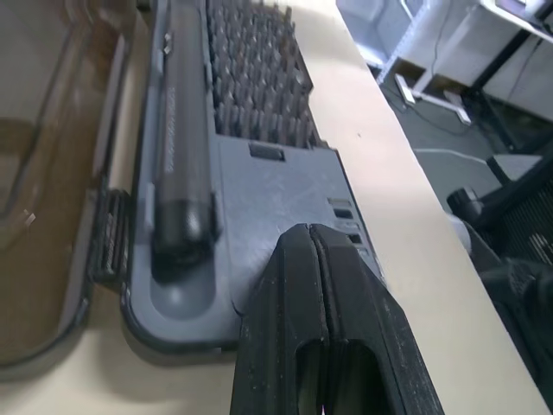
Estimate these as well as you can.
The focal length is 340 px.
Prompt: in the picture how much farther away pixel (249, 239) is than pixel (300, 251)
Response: Approx. 0.028 m

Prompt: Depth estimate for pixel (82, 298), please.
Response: Approx. 0.088 m

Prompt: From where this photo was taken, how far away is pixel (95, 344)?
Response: Approx. 0.085 m

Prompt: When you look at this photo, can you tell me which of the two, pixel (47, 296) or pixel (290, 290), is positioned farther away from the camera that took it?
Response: Pixel (47, 296)

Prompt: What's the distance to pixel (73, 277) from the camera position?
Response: Approx. 0.090 m

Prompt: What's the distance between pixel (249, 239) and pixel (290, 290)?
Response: Approx. 0.042 m

